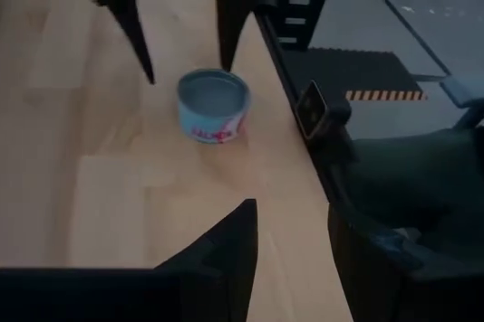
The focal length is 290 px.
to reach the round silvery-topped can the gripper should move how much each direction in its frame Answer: left: 2.5 inches / up: 1.1 inches / forward: 7.2 inches
